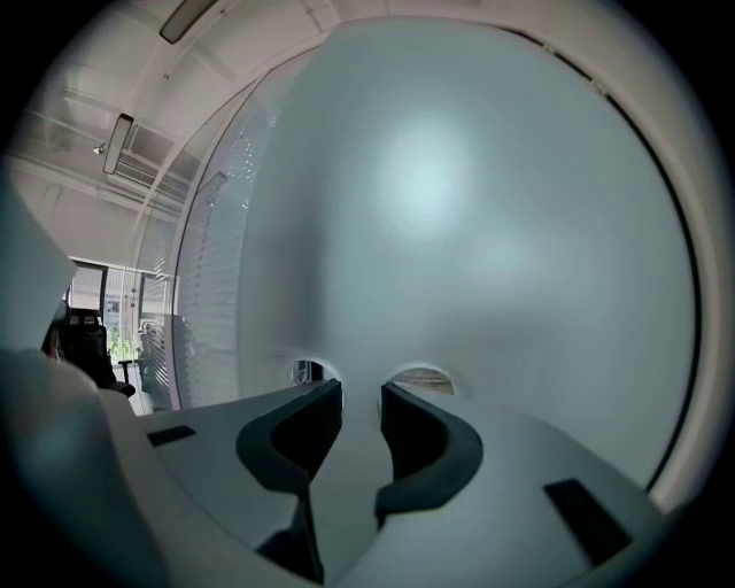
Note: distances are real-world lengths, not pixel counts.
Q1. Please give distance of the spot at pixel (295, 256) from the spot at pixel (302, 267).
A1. Around 0.8 inches.

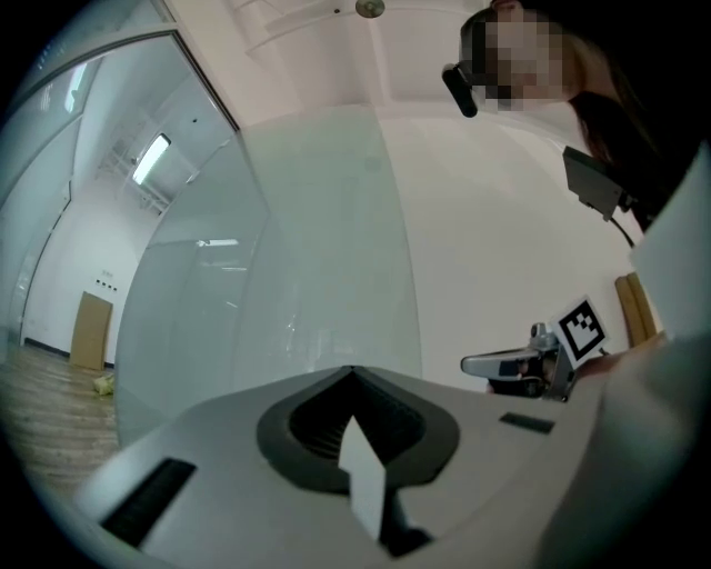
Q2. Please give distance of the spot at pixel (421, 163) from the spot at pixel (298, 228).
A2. Around 16.6 inches.

